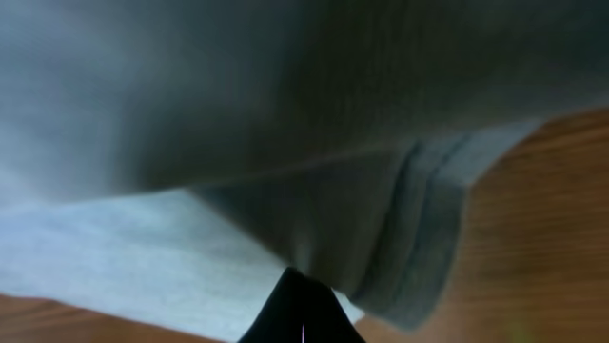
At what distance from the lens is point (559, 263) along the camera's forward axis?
85mm

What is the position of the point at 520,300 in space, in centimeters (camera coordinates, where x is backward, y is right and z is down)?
(-9.9, 7.1, 4.2)

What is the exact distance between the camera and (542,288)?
9.3cm

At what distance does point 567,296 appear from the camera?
0.309 ft

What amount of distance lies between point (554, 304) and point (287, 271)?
0.285 feet

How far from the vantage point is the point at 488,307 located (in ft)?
0.346

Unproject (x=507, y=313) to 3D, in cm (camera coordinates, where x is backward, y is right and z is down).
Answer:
(-10.6, 7.1, 5.0)

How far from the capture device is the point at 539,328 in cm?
10.9

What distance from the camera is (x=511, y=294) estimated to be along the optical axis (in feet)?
0.322

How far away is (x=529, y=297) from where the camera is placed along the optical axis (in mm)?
98

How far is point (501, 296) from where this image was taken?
0.100m

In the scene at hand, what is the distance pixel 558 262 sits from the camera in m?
0.085

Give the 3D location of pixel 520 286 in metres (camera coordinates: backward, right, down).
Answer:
(-0.095, 0.068, 0.036)
